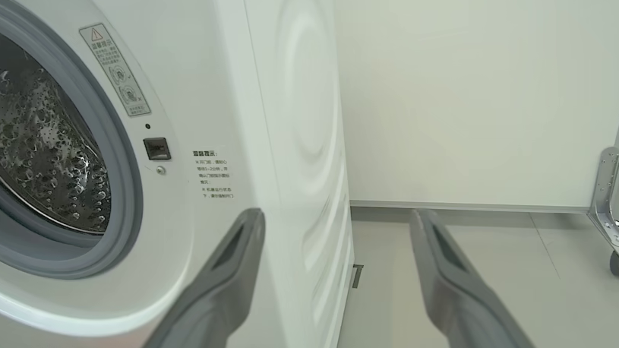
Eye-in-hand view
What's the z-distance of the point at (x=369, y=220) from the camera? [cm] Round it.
108 cm
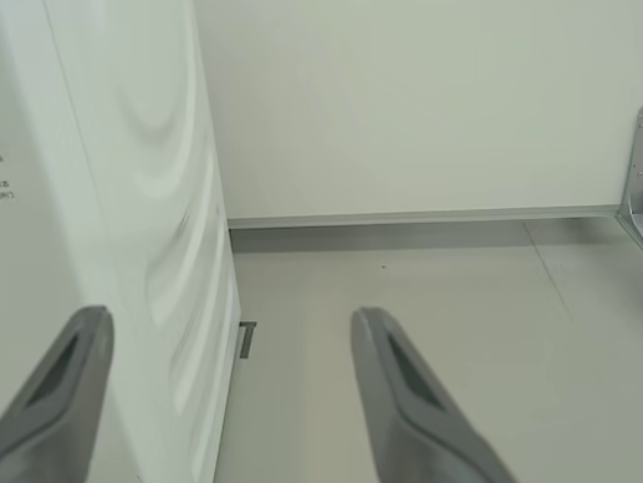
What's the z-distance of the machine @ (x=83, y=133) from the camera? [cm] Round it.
34 cm
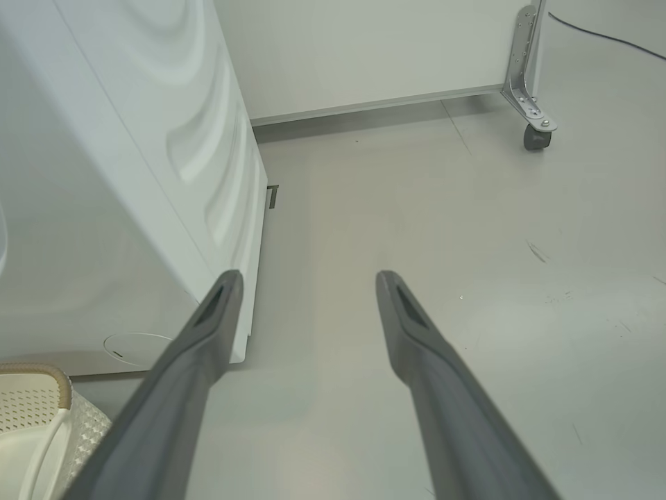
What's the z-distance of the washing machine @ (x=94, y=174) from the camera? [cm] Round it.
23 cm
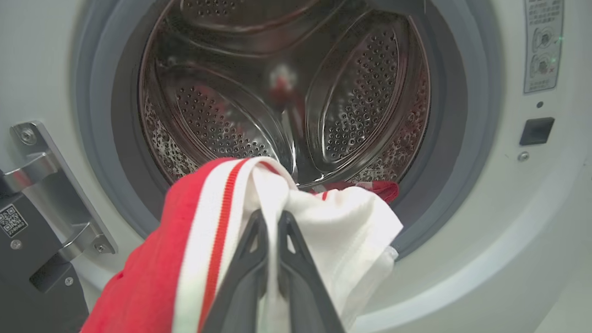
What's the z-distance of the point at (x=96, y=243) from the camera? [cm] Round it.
24 cm
